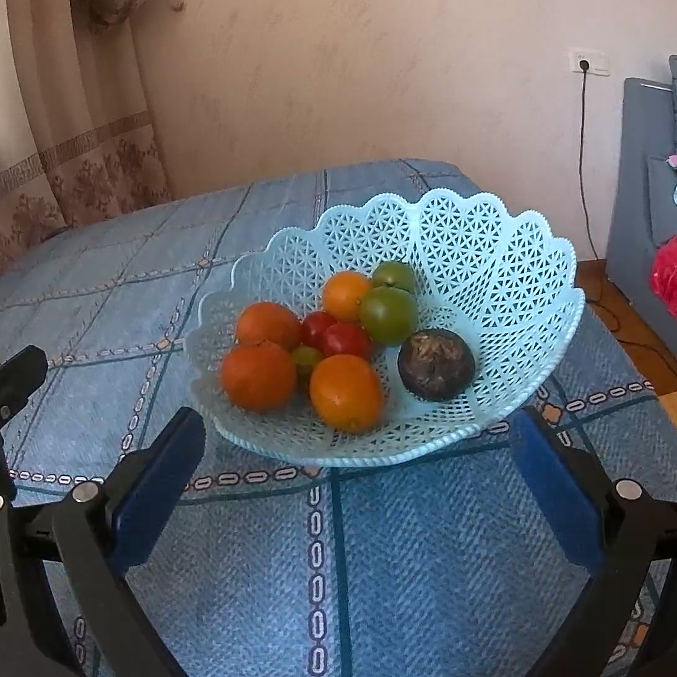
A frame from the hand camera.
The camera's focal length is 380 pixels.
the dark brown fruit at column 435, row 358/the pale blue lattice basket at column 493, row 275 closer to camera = the dark brown fruit
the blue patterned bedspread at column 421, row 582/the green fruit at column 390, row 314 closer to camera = the blue patterned bedspread
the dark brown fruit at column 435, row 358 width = 40 millimetres
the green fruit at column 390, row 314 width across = 33 millimetres
